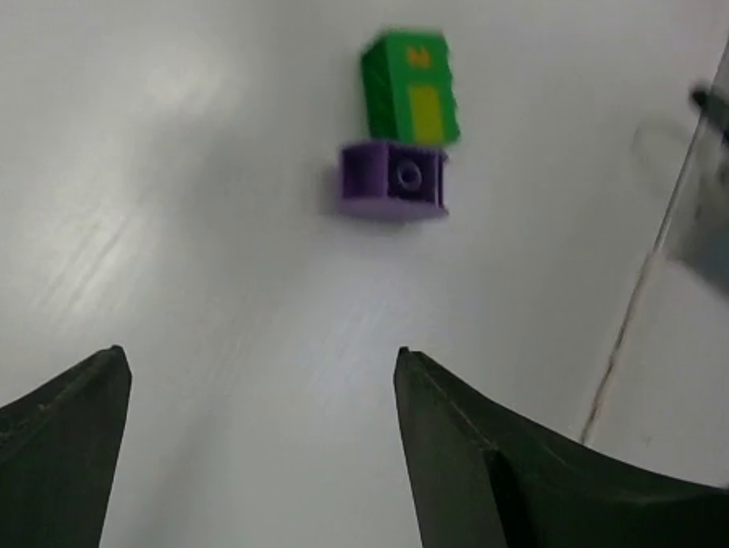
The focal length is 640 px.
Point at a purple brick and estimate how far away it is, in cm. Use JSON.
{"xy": [392, 181], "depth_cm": 32.7}
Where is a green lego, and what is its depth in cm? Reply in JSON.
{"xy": [406, 75], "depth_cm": 34.4}
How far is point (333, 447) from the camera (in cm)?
33.9
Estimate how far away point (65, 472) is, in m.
0.109
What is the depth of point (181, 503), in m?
0.309
